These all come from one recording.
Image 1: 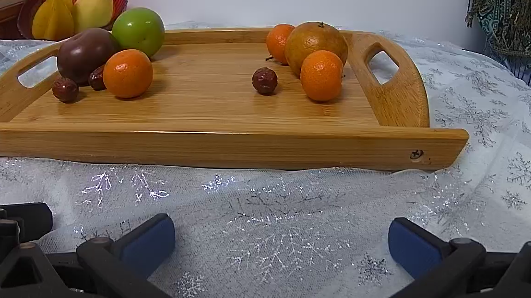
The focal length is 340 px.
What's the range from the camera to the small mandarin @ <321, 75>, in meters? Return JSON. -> {"value_m": 0.236}
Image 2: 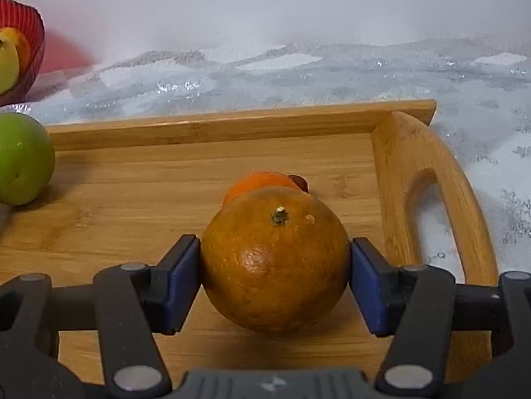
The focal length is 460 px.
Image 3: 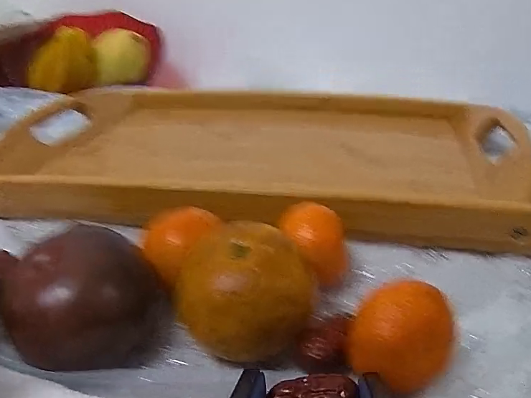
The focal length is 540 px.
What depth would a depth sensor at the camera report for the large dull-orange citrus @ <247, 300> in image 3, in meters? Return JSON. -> {"value_m": 0.176}
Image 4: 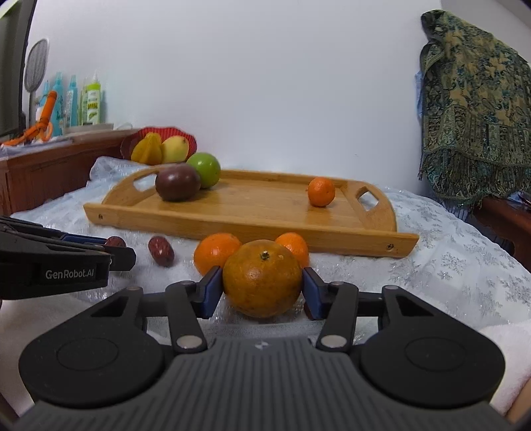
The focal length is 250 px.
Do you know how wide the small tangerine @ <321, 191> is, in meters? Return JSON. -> {"value_m": 0.038}
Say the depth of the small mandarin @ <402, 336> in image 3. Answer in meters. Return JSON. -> {"value_m": 0.170}
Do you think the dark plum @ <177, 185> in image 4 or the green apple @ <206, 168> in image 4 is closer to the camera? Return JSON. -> {"value": "dark plum"}
